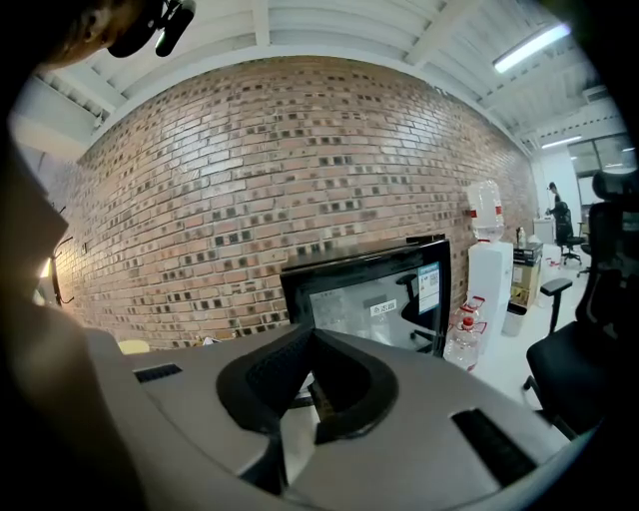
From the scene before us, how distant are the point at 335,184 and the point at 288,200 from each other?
0.250 m

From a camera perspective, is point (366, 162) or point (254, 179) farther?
point (366, 162)

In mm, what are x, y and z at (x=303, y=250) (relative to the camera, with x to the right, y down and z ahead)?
(-64, 3, 707)

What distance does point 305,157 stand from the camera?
68.1 cm

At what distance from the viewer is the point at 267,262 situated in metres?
0.686

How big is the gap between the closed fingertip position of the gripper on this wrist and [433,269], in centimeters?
32.1

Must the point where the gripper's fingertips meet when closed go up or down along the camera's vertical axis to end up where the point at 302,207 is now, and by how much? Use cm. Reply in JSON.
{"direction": "up", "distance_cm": 25.3}

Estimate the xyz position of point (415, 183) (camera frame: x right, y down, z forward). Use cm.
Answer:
(60.8, -40.6, 78.2)

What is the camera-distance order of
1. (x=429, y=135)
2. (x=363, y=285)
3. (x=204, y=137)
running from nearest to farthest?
(x=363, y=285) < (x=204, y=137) < (x=429, y=135)

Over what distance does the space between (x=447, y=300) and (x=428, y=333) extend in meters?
0.095

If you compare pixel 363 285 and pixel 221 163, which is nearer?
pixel 363 285

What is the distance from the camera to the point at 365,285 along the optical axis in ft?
0.872

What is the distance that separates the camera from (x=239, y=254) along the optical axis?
0.664m

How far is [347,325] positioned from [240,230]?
62.0cm

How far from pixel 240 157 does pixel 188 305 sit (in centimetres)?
82.0

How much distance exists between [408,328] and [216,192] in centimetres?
90.2

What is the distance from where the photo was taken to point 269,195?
66.9 centimetres

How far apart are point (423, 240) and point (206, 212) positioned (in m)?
0.870

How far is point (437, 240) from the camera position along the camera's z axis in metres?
0.289

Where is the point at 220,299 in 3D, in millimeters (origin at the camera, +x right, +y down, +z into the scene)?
(-483, 254, 660)

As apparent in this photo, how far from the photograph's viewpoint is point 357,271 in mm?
262

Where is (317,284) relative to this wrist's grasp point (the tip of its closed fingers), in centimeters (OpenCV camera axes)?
(0.8, 0.8, 15.0)

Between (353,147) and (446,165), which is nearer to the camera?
(353,147)

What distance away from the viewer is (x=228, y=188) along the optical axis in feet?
2.088

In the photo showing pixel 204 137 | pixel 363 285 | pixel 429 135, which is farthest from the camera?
pixel 429 135

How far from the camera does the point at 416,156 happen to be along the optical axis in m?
0.777

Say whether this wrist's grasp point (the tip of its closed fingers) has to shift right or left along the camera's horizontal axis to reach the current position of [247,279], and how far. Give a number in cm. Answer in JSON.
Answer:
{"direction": "left", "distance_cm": 32.5}
